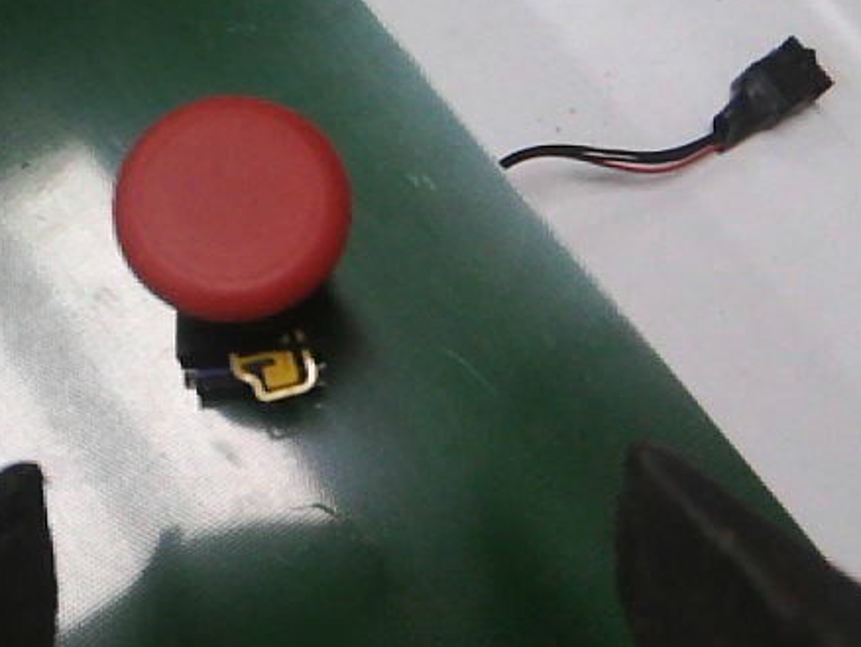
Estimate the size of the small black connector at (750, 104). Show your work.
True span ≈ 3.9 cm
Opposite edges: (711, 132), (814, 60)
Span in pixels = √((814 - 711)² + (132 - 60)²) = 126 px
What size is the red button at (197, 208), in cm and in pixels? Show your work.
True span ≈ 3.9 cm
Opposite edges: (114, 208), (350, 208)
Span in pixels = 350 - 114 = 236 px
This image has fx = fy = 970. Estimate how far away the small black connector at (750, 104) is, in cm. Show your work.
Depth = focal length × true span / span in pixels = 970 × 3.9 / 126 = 30.0 cm
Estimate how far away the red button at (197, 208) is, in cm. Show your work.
Depth = focal length × true span / span in pixels = 970 × 3.9 / 236 = 16.0 cm
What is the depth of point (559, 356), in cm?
22.4
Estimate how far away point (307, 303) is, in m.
0.226
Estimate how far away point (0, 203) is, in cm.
23.1
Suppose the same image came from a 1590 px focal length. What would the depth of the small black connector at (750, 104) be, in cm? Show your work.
Depth = focal length × true span / span in pixels = 1590 × 3.9 / 126 = 49.2 cm
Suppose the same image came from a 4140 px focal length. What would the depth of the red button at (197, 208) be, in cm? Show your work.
Depth = focal length × true span / span in pixels = 4140 × 3.9 / 236 = 68.4 cm
